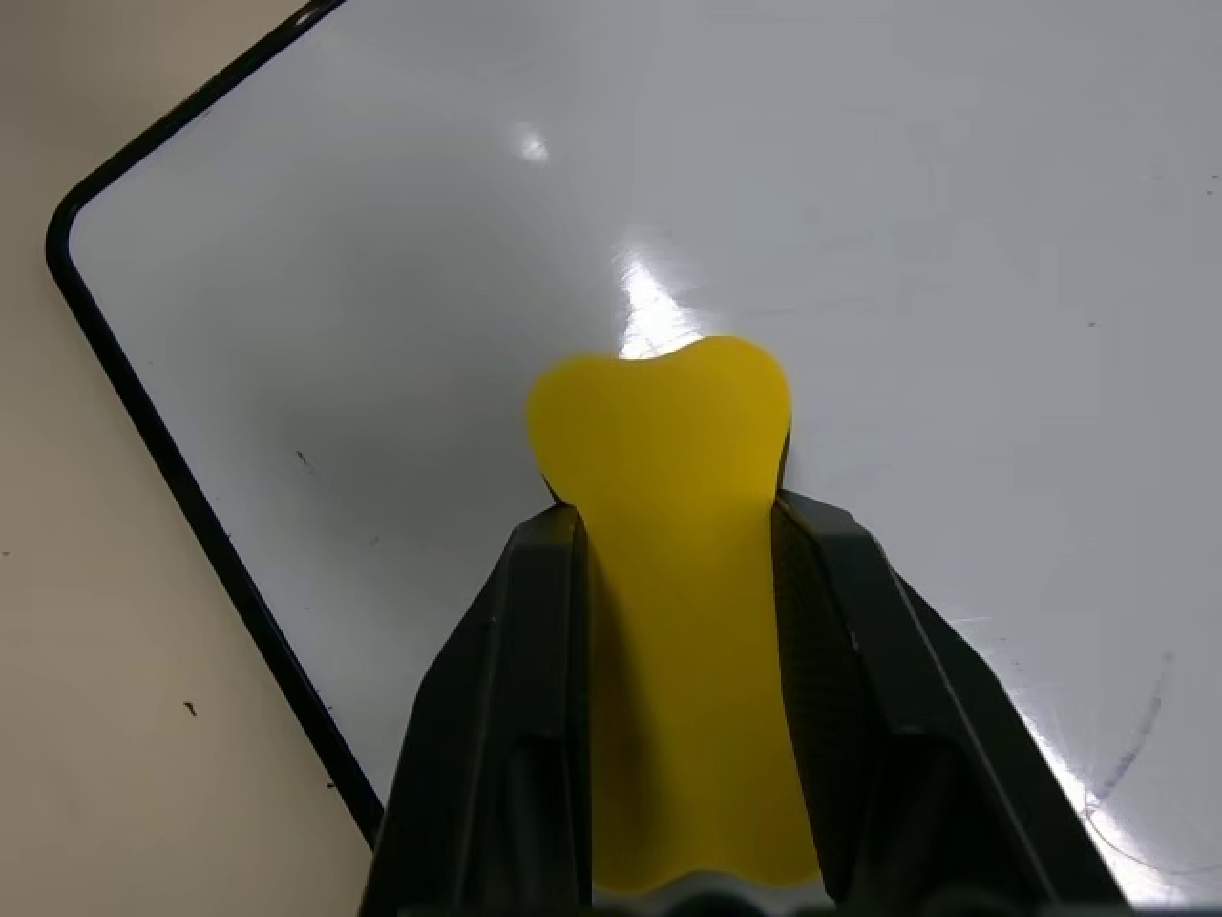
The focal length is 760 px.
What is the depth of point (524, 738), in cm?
6.1
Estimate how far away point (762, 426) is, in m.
0.095
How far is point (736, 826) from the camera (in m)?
0.088
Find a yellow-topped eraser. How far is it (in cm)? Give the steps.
Position in the image: (663, 447)
Opposite edges: (655, 359), (685, 872)
Size in the image = √((685 − 655)² + (872 − 359)²) = 514 px
Physical size ≈ 6.2 cm
Distance from the camera = focal length × physical size ÷ size in the image = 760 × 6.2 ÷ 514 = 9.2 cm
